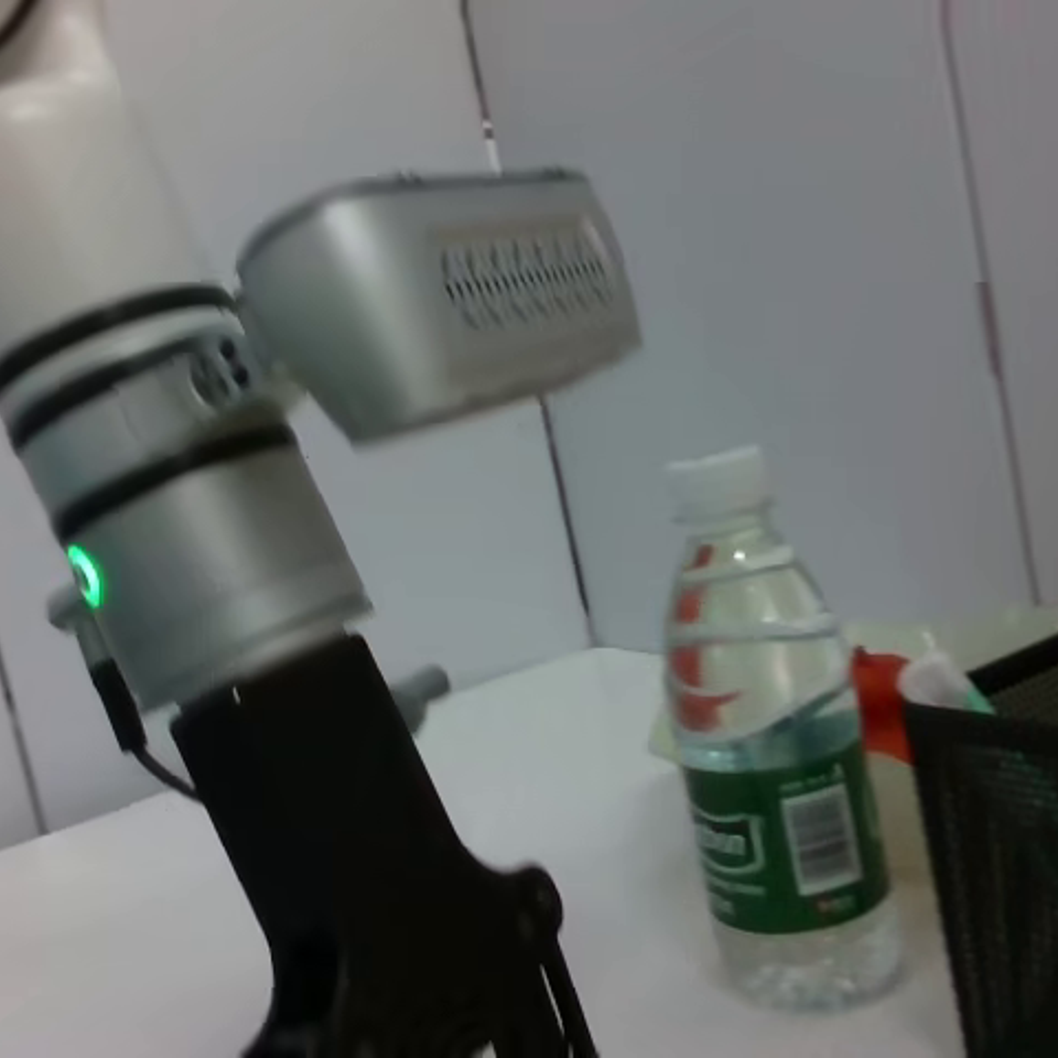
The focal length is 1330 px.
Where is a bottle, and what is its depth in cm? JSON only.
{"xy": [774, 761], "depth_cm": 41.2}
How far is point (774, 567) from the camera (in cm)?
41.7
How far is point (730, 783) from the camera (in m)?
0.418
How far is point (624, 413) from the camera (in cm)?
90.3
